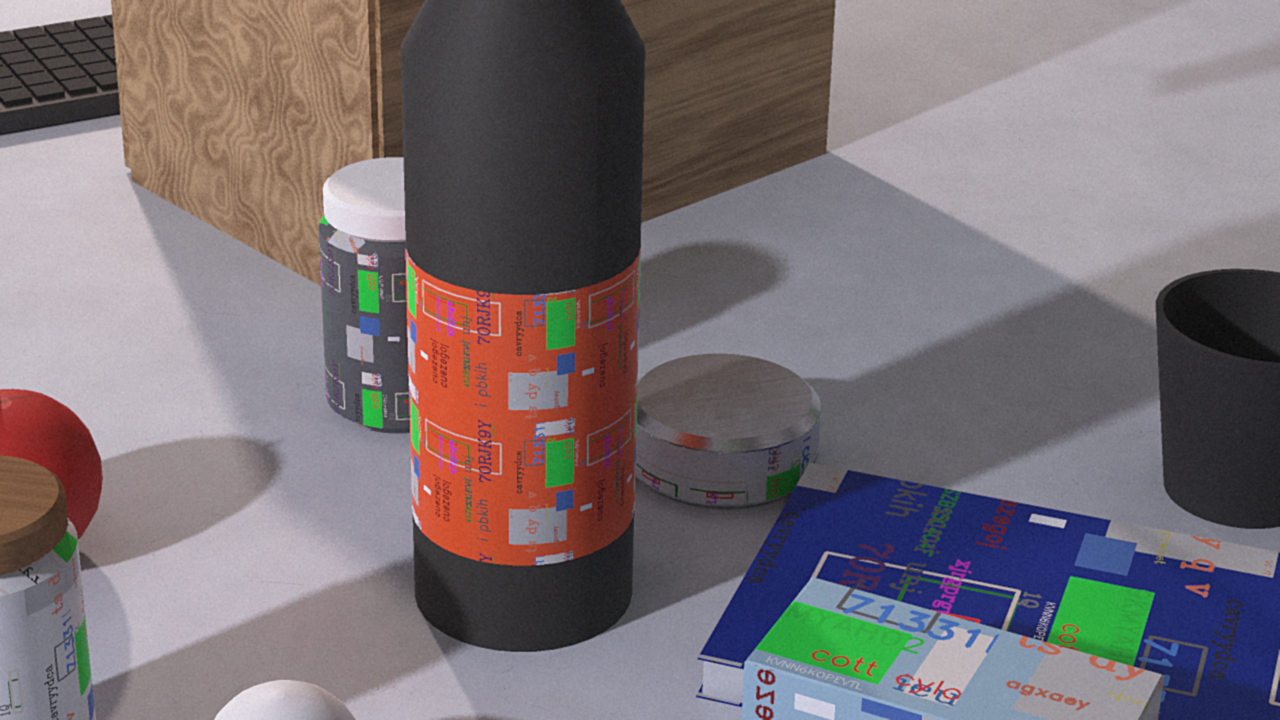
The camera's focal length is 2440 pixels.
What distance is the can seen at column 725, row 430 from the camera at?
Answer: Around 1.036 metres
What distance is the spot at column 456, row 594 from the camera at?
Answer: Around 0.946 metres
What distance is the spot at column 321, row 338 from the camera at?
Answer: Around 1.178 metres
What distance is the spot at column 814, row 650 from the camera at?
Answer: Around 0.828 metres
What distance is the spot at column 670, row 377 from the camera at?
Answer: Around 1.077 metres
